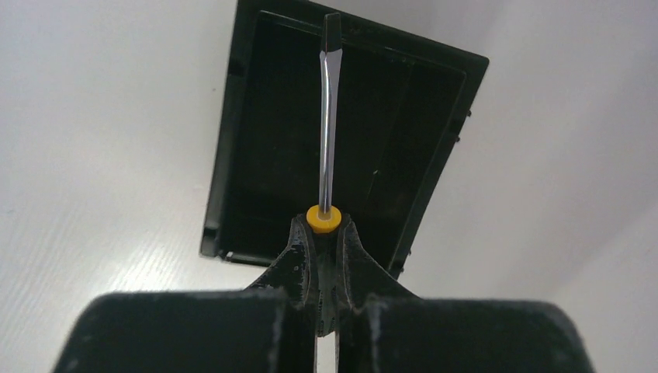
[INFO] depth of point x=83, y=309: 11.7 inches.
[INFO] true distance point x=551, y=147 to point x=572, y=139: 0.7 inches.
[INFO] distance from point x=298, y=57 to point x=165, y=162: 4.9 inches.
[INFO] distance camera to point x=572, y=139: 10.7 inches.
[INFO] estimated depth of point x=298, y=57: 8.6 inches.
